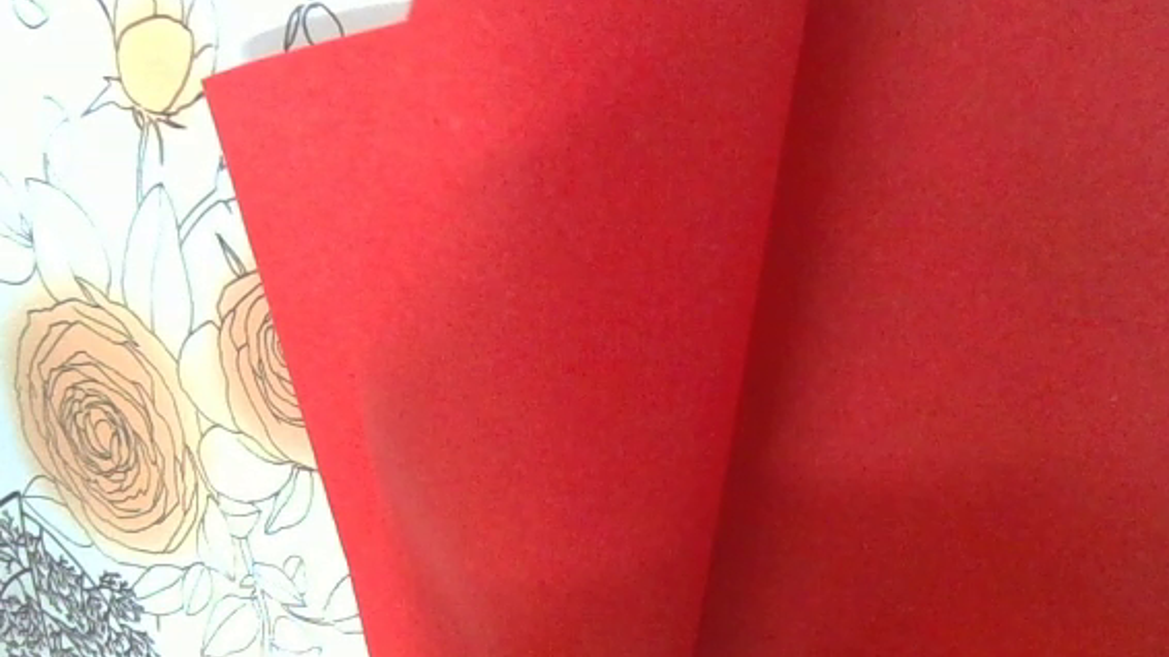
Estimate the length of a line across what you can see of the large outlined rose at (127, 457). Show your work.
Actual span ≈ 3.8 cm
Endpoints: (54, 304), (173, 552)
Apparent span = √((173 - 54)² + (552 - 304)²) = 275 px
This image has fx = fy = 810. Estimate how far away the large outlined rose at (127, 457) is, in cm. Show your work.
Depth = focal length · actual span / apparent span = 810 · 3.8 / 275 = 11.2 cm
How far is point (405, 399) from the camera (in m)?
0.085
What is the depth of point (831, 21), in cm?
6.3
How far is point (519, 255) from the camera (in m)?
0.074
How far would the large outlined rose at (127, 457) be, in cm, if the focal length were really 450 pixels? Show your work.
Depth = focal length · actual span / apparent span = 450 · 3.8 / 275 = 6.2 cm
